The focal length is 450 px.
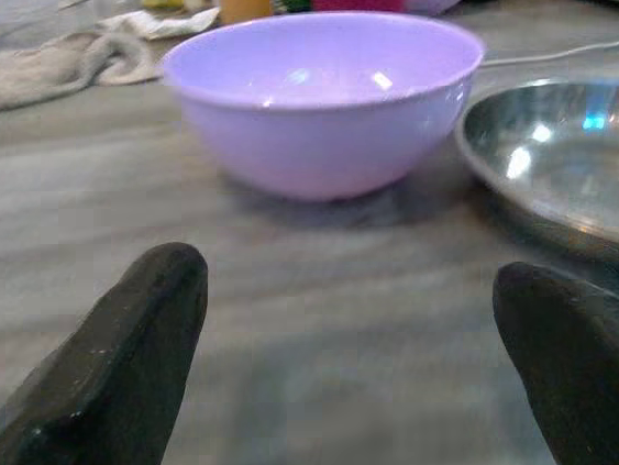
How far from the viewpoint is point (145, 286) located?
7.7 centimetres

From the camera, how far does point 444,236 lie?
0.598ft

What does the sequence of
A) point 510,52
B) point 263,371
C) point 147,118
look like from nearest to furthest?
point 263,371, point 147,118, point 510,52

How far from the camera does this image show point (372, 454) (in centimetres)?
11.5

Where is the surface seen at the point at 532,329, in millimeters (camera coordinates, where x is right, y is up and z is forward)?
(43, -19, 84)

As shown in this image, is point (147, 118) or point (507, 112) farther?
point (147, 118)

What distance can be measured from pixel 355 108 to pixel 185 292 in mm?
90

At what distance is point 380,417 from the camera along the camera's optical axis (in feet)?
0.401

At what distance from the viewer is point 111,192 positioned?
0.222m

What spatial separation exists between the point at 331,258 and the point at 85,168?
15.2 centimetres

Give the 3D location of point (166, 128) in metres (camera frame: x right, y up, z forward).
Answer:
(-0.088, 0.064, 0.281)

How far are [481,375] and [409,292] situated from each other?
0.126 feet

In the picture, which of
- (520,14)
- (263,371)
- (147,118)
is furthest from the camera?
(520,14)

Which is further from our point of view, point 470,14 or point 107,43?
point 470,14

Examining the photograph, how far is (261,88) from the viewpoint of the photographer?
24.5 centimetres

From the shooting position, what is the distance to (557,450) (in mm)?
74

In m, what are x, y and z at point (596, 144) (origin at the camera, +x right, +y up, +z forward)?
(0.141, 0.043, 0.216)

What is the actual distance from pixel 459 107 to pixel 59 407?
166 millimetres

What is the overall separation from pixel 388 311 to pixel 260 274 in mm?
50

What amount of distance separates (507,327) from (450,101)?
9.8 cm

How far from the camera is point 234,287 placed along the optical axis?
16.5 centimetres

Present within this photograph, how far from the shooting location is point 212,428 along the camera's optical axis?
0.122 meters
